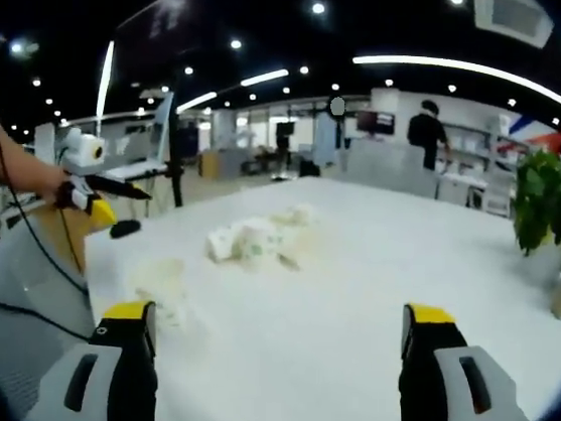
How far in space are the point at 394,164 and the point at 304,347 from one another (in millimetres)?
1067

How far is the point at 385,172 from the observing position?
1.042 m

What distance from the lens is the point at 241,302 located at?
27.7 cm

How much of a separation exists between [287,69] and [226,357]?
499.2 centimetres

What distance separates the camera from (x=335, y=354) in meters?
0.193

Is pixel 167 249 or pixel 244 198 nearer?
pixel 167 249

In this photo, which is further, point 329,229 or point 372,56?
point 372,56

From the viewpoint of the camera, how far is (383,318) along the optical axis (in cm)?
23.8

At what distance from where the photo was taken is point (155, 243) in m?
0.433

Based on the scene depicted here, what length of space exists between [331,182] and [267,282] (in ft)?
3.026

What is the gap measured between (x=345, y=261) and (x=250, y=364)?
0.265 m

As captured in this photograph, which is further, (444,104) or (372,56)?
(444,104)

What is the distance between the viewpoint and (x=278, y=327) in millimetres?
236

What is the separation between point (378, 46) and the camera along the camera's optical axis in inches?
103.89

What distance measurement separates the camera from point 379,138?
2.767 meters

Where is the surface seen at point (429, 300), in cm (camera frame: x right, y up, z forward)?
(23.7, -14.2, 25.5)

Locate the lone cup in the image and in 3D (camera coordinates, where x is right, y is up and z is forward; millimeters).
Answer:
[163,285], at (-115, -74, 179)

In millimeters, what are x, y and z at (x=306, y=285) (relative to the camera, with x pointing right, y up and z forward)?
(41, -118, 320)
